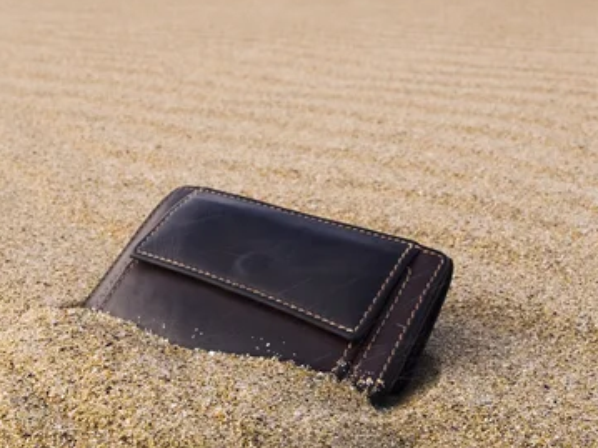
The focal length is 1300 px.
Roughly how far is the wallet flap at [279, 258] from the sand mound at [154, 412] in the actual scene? 7.9 centimetres
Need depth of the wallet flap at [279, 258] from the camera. 46.4 centimetres
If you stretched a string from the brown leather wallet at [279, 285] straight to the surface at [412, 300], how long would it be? 4.7 centimetres
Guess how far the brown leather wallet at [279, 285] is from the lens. 45.5 centimetres
